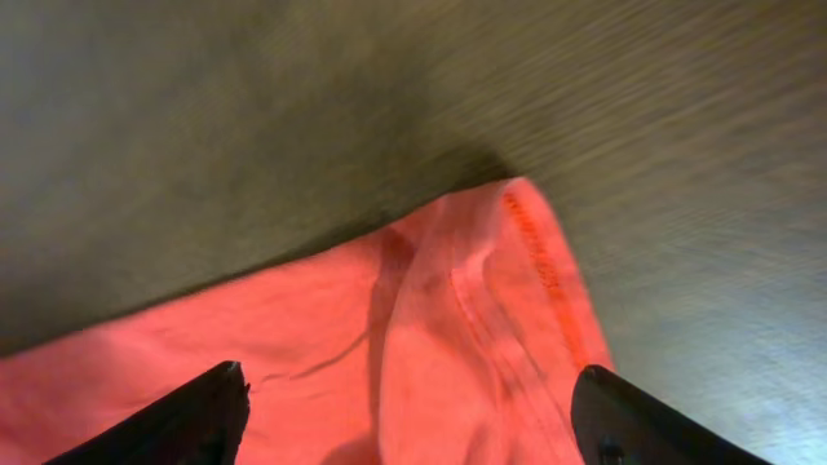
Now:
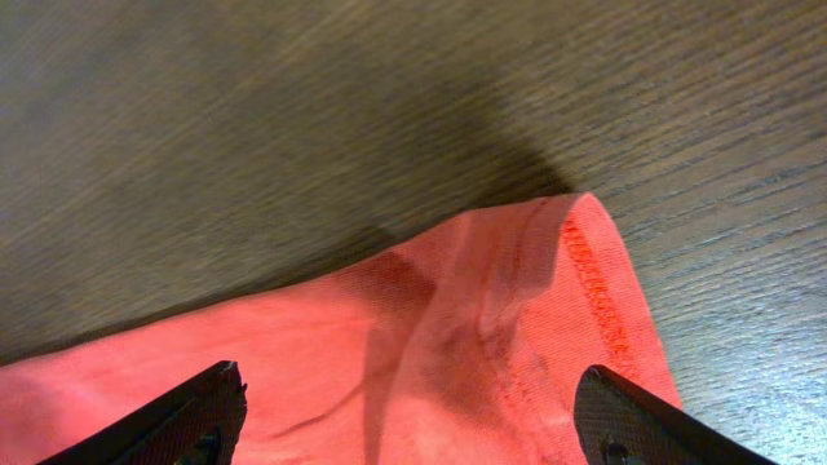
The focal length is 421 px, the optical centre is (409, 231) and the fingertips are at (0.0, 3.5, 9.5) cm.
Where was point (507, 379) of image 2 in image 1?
[473, 317]
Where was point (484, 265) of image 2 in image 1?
[454, 235]
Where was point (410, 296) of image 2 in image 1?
[402, 259]
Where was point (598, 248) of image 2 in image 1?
[536, 221]
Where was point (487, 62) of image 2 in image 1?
[456, 89]
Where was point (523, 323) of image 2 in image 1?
[485, 276]
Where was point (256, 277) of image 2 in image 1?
[287, 250]
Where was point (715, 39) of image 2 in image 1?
[610, 72]
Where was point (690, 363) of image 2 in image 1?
[610, 305]
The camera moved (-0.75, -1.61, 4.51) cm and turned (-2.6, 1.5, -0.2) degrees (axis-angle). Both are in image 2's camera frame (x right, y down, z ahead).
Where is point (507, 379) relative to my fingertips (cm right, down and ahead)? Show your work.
In image 1: (473, 317)
Lens distortion: small
Corrected for the turn = (473, 317) rotated by (2.6, -1.5, 0.2) degrees = (461, 297)
Shift in y = 297 - 379 = -82 px
Pixels from centre = 297 - 231 = 66 px
Depth = (focal length × move down - pixels from centre × move ahead) / shift = (421 × (-1.61) - 66 × 4.51) / (-82) = (-677.81 - 297.66) / (-82) = -975.47 / (-82) = 11.9 cm
Right of the camera = (x - centre x) × depth / focal length = (507 - 409) × 11.9 / 421 = 2.8 cm
Down from the camera = (y - centre y) × depth / focal length = (379 - 231) × 11.9 / 421 = 4.2 cm
Offset = (right, down, depth) - fingertips = (2.8, 4.2, 11.9) - (0.0, 3.5, 9.5) = (2.8, 0.7, 2.4) cm
Would closing now pinch that exact spot? no
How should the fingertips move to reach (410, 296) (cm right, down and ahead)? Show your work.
In image 1: (402, 259)
Lens distortion: small
Corrected for the turn = (402, 259) rotated by (2.6, -1.5, 0.2) degrees = (391, 240)
Shift in y = 240 - 296 = -56 px
Pixels from centre = 240 - 231 = 9 px
Depth = (focal length × move down - pixels from centre × move ahead) / shift = (421 × (-1.61) - 9 × 4.51) / (-56) = (-677.81 - 40.59) / (-56) = -718.4 / (-56) = 12.8 cm
Right of the camera = (x - centre x) × depth / focal length = (410 - 409) × 12.8 / 421 = 0.0 cm
Down from the camera = (y - centre y) × depth / focal length = (296 - 231) × 12.8 / 421 = 2.0 cm
Offset = (right, down, depth) - fingertips = (0.0, 2.0, 12.8) - (0.0, 3.5, 9.5) = (0.0, -1.5, 3.3) cm
Would closing now pinch that exact spot? no
